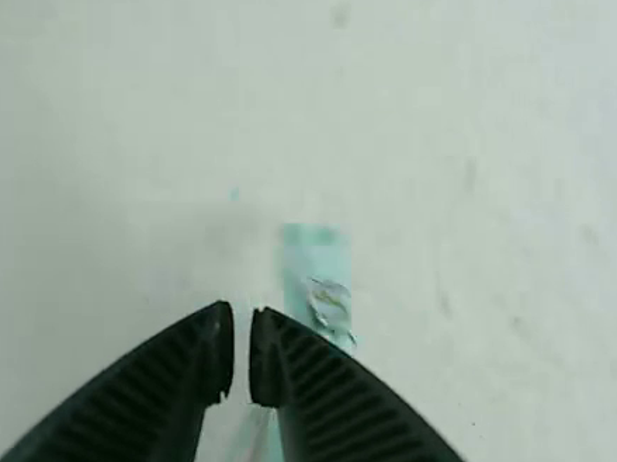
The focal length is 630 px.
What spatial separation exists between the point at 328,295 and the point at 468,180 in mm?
86

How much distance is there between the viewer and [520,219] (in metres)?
0.294

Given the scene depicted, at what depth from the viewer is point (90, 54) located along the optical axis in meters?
0.347

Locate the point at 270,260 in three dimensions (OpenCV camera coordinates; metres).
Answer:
(-0.019, 0.015, 0.317)

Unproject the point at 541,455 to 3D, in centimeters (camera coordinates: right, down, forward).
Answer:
(10.2, 9.9, 28.7)

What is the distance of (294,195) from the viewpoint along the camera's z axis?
0.317 meters

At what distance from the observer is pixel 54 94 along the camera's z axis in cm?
35.1

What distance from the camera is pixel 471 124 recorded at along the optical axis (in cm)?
30.4

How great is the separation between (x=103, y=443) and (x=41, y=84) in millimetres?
310

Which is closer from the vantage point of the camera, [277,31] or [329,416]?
[329,416]

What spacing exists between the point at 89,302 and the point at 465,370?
0.644ft

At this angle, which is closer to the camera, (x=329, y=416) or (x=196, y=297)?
(x=329, y=416)

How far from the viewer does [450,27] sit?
0.309 meters

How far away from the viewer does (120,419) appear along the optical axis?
0.097m

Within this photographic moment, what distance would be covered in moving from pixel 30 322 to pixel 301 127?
0.184m

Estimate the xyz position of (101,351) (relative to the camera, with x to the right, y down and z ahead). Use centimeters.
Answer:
(-11.0, 6.4, 33.4)

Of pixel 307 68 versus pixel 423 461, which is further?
pixel 307 68

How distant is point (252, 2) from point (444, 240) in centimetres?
15.7

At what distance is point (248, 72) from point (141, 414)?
252mm

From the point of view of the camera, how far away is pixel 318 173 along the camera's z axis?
316mm

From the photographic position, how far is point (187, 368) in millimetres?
113
